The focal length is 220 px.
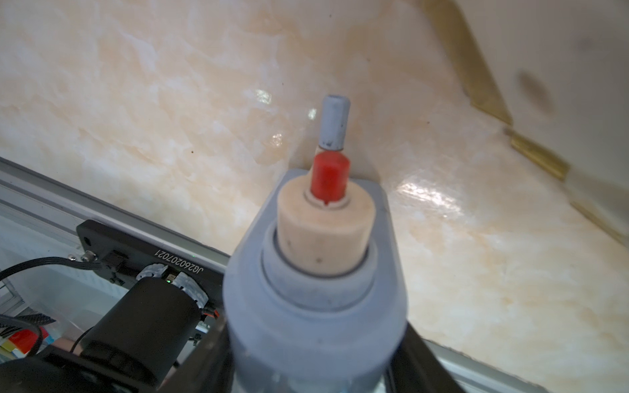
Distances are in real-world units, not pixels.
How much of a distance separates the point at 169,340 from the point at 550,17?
0.261m

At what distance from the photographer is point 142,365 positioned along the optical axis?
0.479ft

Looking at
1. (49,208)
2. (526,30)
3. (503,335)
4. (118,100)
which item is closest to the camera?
(526,30)

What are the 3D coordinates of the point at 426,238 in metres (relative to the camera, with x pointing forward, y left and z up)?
(0.133, -0.065, -0.023)

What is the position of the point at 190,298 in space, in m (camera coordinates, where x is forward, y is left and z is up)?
(0.186, 0.104, -0.080)

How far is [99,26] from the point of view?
11.3 centimetres

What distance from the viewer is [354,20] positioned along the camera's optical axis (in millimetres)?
90

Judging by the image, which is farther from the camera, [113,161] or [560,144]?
[113,161]

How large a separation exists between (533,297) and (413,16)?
0.158 m

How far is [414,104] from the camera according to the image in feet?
0.330

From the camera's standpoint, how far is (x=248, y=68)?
0.353 feet

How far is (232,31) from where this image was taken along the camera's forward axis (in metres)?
0.101

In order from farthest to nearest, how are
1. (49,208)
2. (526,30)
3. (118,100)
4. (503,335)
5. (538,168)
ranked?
(49,208)
(503,335)
(118,100)
(538,168)
(526,30)

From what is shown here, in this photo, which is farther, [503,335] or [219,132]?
[503,335]

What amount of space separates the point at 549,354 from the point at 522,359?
0.016 m

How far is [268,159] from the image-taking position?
0.425ft

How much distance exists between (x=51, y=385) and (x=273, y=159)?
16.8cm

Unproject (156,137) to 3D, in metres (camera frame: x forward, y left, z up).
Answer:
(0.139, 0.102, 0.036)

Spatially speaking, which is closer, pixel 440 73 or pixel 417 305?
pixel 440 73

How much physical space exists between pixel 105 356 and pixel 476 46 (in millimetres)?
251

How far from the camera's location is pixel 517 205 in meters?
0.113

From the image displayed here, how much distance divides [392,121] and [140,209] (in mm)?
196

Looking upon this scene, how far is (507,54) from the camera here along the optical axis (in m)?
0.086
